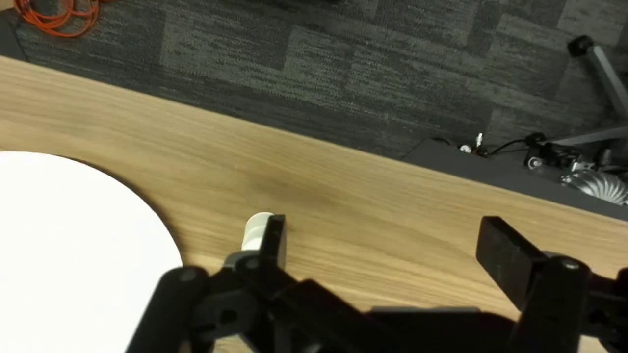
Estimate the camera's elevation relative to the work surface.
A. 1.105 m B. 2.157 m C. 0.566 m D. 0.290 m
D
